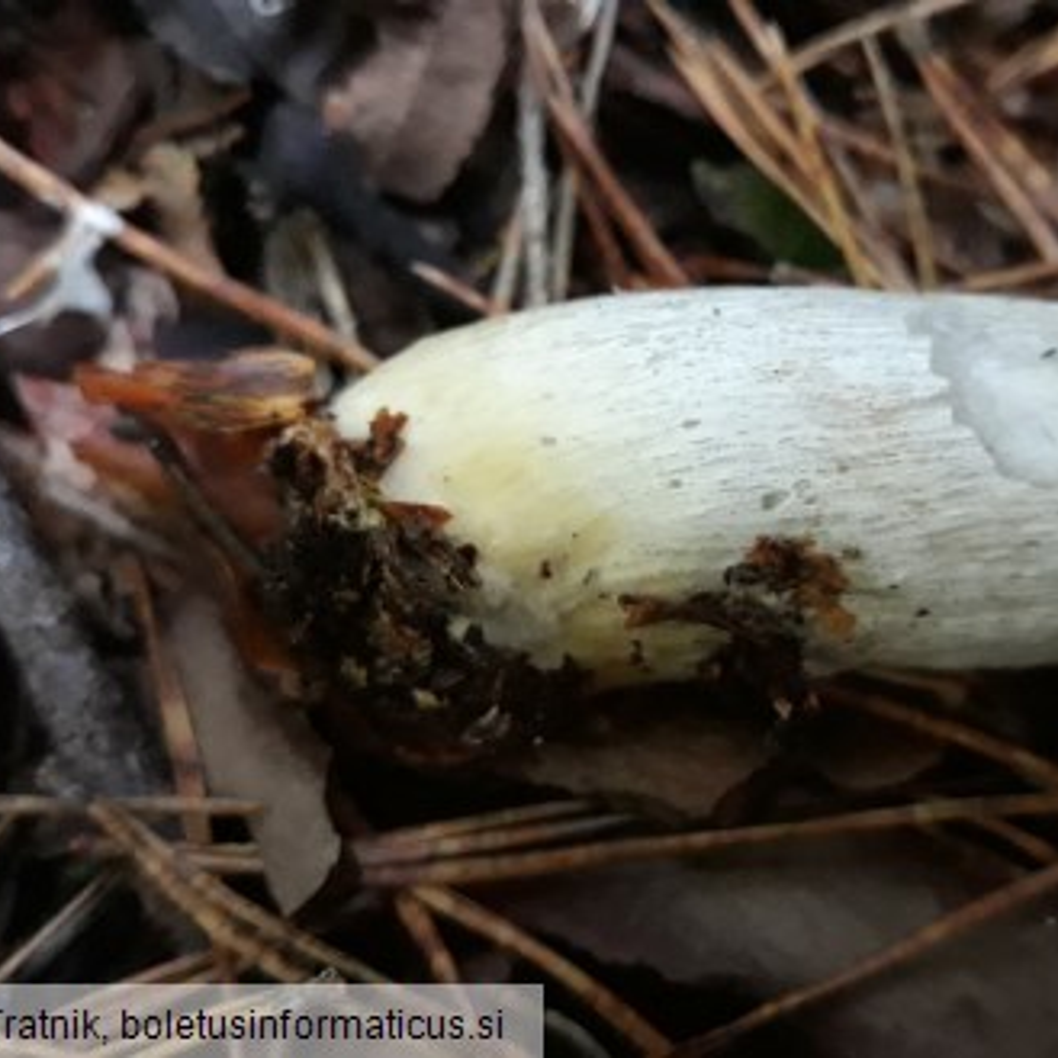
In camera coordinates, the brown fallen leaf at (857,918) has a depth of 163 millimeters.
The z-distance from the camera to the orange-brown leaf fragment at (210,390) is 158 millimeters.
Physically, the orange-brown leaf fragment at (210,390) is about 14 millimeters in length.
